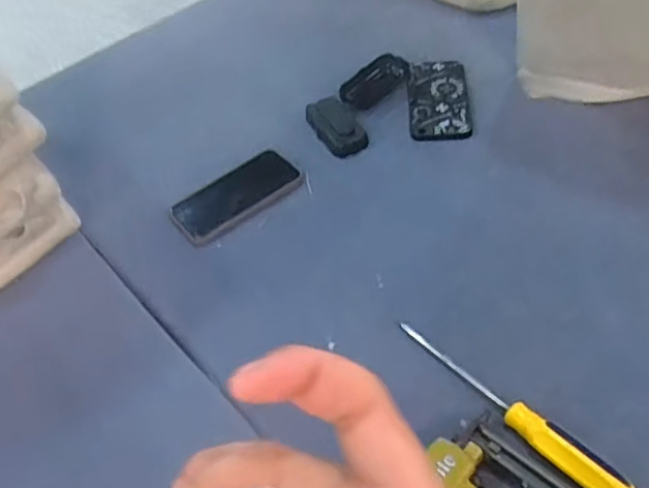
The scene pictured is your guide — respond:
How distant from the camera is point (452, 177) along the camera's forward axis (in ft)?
2.510

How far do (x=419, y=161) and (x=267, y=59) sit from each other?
317 millimetres

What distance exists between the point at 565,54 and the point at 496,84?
5.94 inches

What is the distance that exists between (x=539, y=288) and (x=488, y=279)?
2.01 inches

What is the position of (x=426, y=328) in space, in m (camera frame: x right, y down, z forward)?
(0.104, 0.086, 0.648)

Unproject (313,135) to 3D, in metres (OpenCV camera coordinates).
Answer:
(-0.015, -0.147, 0.866)

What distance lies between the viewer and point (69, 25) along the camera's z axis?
1.482 m

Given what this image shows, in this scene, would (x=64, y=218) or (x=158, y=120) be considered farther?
(x=158, y=120)

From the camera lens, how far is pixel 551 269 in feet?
2.154

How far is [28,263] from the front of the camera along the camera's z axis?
0.753m

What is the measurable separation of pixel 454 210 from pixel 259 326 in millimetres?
255

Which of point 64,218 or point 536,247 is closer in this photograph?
point 536,247

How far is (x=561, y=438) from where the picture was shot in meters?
0.536

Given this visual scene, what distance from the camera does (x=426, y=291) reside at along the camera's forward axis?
26.26 inches

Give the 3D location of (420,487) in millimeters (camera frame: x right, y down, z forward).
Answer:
(29, 73, 192)

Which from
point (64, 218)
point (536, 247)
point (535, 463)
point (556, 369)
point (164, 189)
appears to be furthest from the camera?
point (164, 189)

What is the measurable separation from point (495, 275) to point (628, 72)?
1.205 feet

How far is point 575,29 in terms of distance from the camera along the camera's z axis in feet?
2.413

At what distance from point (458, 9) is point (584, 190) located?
467 millimetres

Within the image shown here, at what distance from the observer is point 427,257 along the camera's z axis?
2.257 feet

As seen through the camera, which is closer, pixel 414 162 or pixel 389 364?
pixel 389 364

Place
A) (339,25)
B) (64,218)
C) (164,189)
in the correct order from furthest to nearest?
(339,25) → (164,189) → (64,218)

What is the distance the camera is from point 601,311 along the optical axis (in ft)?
2.024
